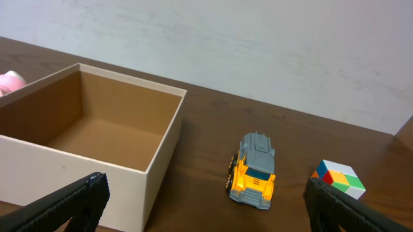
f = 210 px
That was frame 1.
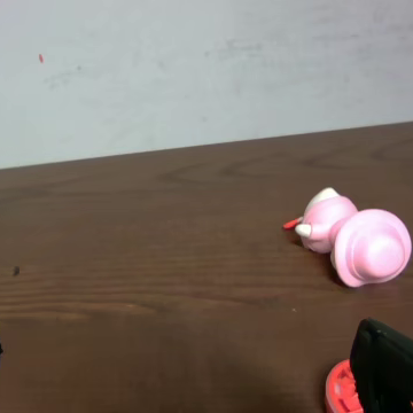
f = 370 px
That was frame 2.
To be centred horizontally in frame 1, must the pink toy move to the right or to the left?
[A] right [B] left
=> A
